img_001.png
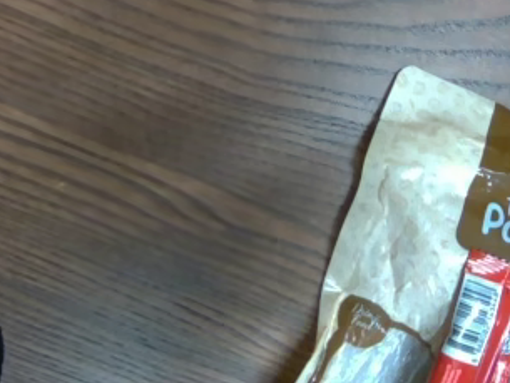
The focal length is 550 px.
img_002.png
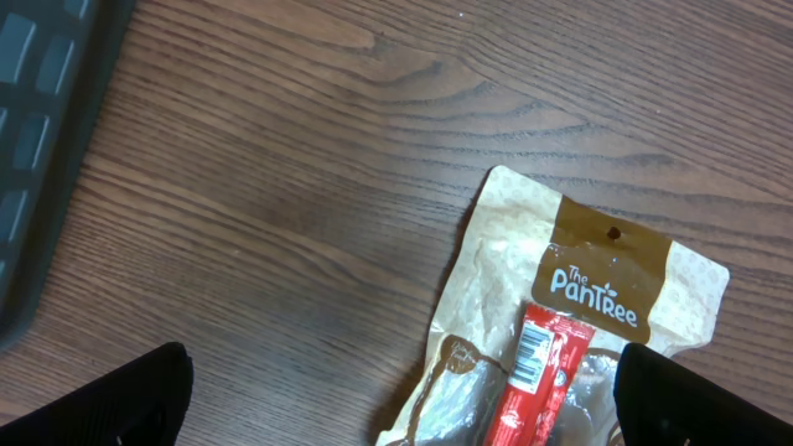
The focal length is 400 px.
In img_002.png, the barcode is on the right.
